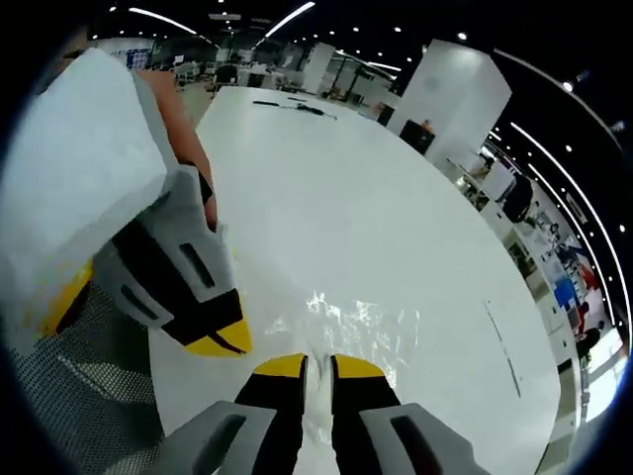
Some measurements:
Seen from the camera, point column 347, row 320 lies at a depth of 23 cm.
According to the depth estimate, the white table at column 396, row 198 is 49 cm from the camera.
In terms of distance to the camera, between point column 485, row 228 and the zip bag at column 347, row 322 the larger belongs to point column 485, row 228.
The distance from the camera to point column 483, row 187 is 168 cm.
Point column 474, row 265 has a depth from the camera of 44 cm.
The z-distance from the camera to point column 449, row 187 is 85 cm.
